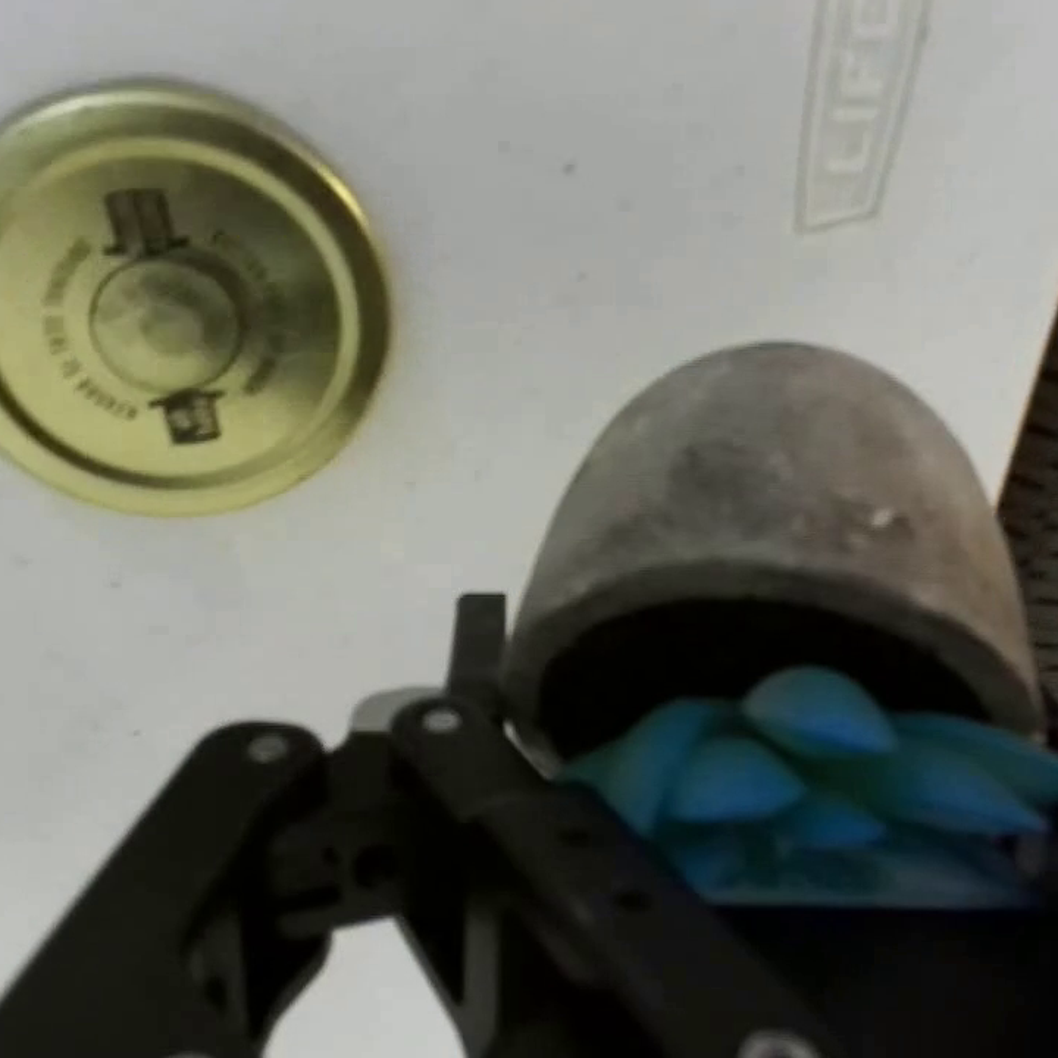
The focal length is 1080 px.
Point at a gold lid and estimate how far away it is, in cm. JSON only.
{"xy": [159, 303], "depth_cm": 15.7}
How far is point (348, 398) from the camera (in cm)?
17.3
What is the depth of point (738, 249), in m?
0.180
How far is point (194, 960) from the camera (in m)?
0.085
